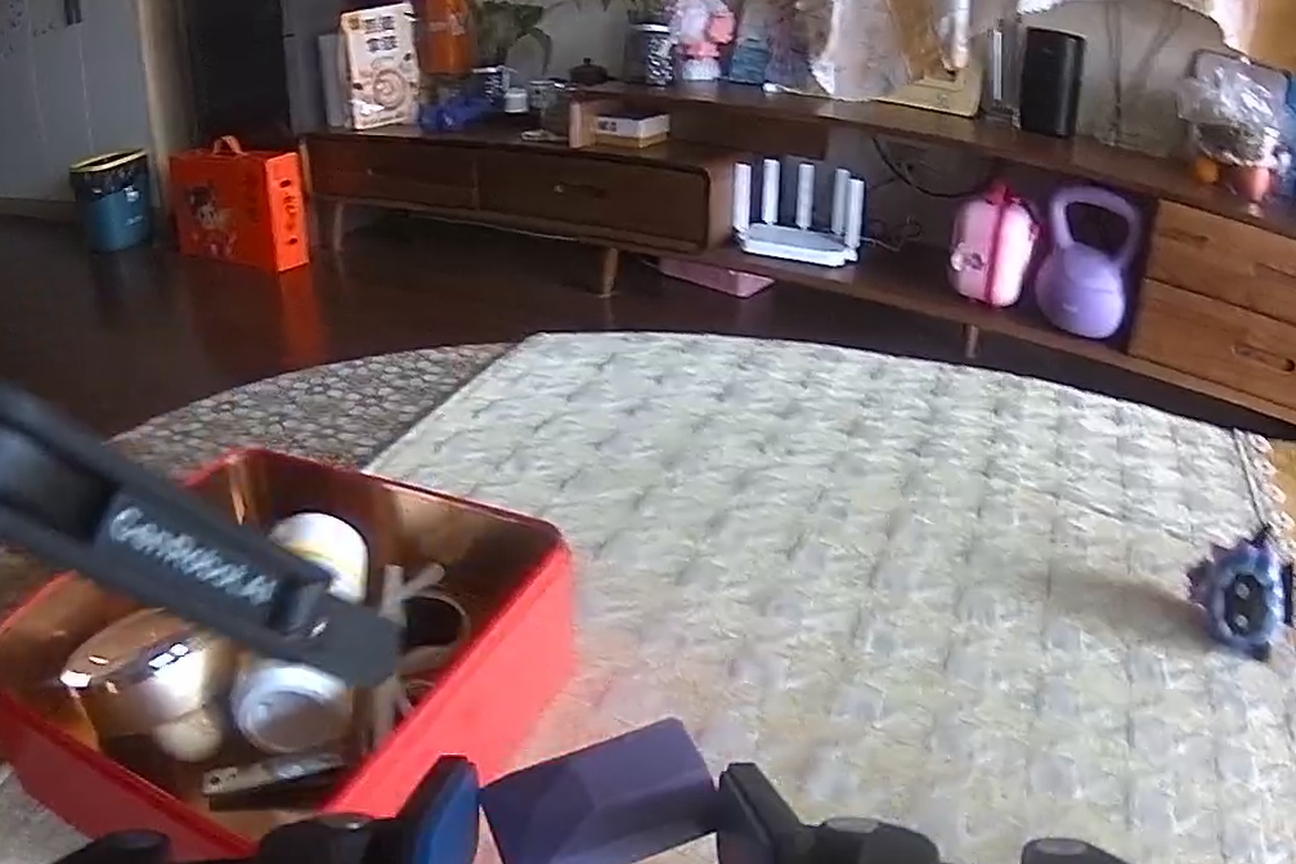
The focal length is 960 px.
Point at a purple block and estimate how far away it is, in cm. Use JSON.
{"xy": [596, 809], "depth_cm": 13.3}
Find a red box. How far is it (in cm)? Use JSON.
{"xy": [238, 205], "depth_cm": 225.8}
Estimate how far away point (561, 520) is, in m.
0.491
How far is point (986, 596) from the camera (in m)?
0.434
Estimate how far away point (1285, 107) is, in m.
1.245
